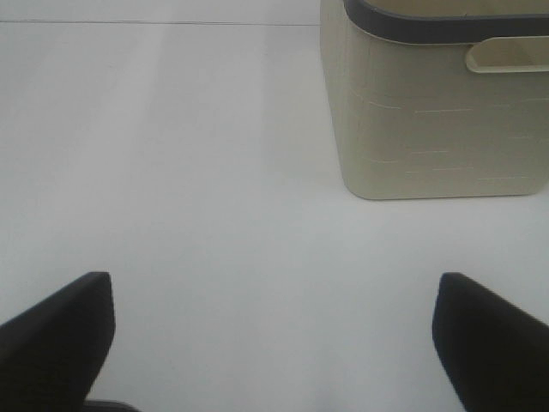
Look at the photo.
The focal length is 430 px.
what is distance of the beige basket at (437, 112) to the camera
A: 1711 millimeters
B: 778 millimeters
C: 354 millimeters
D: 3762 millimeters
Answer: C
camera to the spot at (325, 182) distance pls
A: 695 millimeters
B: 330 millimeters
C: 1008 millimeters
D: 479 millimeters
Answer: D
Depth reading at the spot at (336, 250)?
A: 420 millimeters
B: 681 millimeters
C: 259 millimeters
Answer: A
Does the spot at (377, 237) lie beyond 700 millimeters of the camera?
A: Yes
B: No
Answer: B
